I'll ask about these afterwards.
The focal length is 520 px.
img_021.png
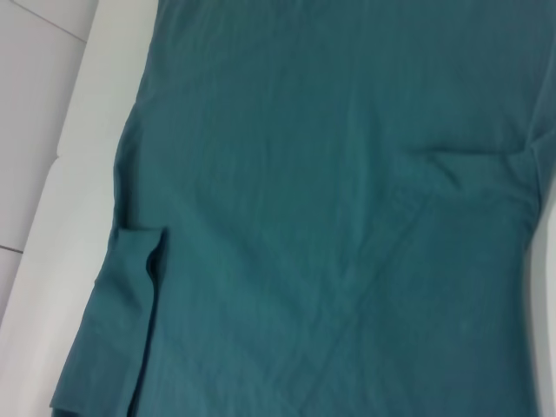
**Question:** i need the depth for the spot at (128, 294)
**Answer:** About 518 millimetres.

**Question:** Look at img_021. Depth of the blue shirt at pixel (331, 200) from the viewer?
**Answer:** About 372 millimetres.

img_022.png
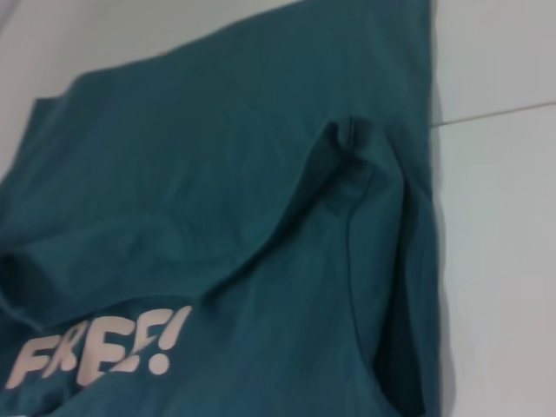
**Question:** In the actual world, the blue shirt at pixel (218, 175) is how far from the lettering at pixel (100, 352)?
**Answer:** About 167 millimetres.

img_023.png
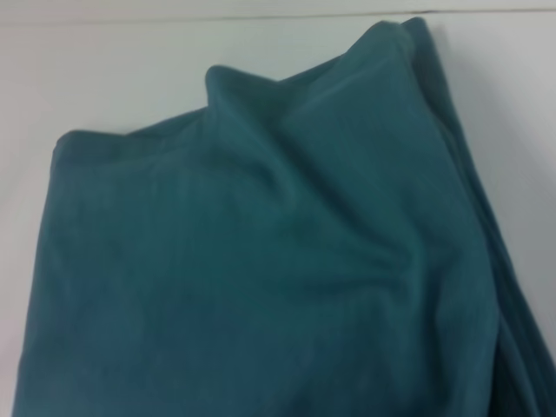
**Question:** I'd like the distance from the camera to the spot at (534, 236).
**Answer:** About 245 millimetres.

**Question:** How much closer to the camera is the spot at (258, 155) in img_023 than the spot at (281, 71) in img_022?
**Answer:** 194 millimetres.

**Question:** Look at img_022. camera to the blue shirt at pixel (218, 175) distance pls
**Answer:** About 447 millimetres.

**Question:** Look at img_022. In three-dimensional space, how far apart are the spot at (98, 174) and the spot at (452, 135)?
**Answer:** About 356 millimetres.

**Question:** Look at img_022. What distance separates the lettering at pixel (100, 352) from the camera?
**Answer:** About 374 millimetres.

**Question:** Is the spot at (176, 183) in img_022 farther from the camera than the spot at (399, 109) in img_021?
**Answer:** Yes.

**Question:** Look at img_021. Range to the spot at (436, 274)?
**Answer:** About 293 millimetres.

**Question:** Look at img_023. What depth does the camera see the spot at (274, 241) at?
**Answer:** About 274 millimetres.

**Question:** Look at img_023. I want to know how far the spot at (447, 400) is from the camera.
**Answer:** About 219 millimetres.

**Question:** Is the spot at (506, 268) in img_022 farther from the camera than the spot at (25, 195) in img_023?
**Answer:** No.

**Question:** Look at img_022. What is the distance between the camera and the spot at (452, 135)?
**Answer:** About 352 millimetres.

